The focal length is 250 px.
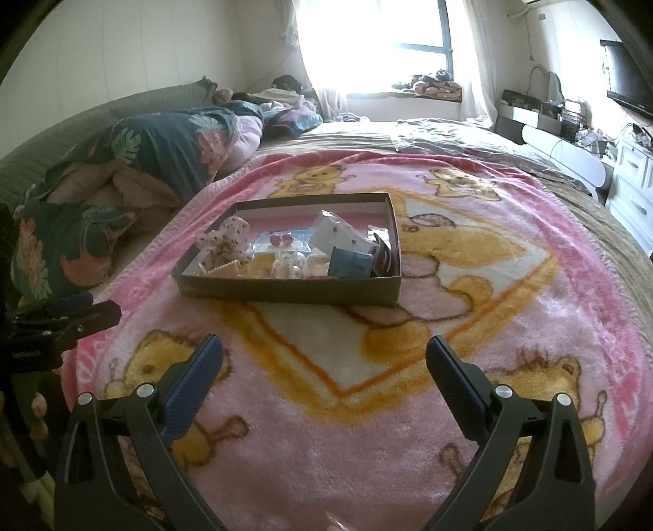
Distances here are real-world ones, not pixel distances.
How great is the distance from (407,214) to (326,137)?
0.914 metres

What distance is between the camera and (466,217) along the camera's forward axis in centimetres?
40.3

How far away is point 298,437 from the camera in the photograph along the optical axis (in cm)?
16.3

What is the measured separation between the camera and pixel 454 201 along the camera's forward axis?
453 millimetres

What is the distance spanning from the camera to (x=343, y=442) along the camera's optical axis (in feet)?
0.514

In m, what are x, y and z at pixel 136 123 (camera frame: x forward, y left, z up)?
(0.409, 0.464, 0.357)

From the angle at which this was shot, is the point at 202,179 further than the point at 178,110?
No

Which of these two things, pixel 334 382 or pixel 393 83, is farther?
pixel 393 83

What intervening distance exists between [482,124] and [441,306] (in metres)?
2.704

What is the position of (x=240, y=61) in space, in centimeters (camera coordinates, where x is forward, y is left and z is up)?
(206.1, 97.5, 241.6)

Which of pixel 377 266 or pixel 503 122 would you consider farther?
pixel 503 122

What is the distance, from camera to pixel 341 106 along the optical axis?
2340 millimetres

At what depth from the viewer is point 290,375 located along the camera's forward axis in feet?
0.692

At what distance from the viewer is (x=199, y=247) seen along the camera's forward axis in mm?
371

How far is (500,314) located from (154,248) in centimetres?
61.7

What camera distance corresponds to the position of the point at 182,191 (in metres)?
0.535

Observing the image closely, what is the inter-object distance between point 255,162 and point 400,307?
2.253 ft
